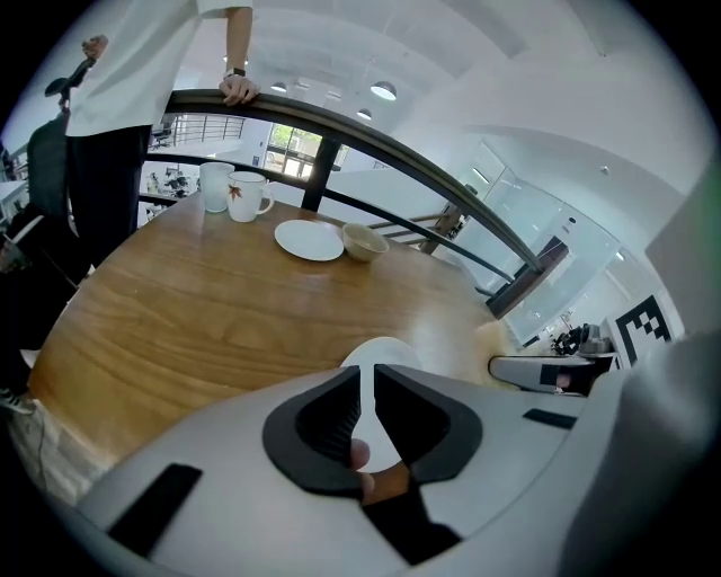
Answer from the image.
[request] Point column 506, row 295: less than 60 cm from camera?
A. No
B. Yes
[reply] A
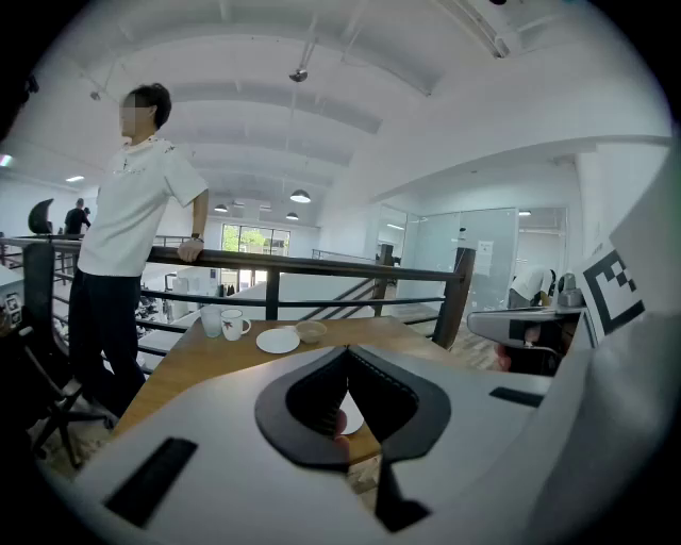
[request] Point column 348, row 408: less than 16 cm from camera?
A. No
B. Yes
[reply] A
